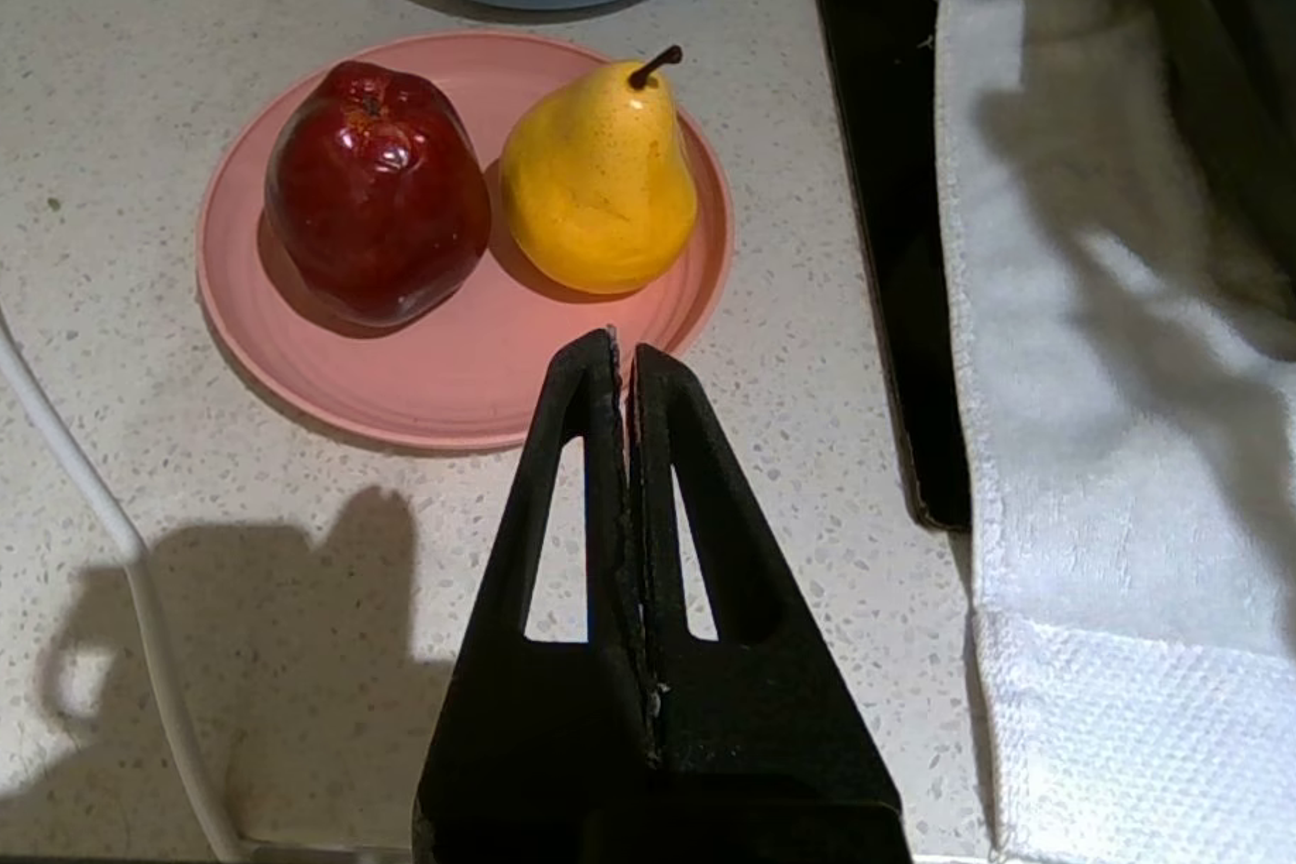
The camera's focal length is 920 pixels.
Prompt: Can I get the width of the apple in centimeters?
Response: About 7.3cm.

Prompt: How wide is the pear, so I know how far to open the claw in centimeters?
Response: About 6.2cm.

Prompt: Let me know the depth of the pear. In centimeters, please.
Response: About 28.6cm.

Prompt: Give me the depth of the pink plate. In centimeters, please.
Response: About 31.7cm.

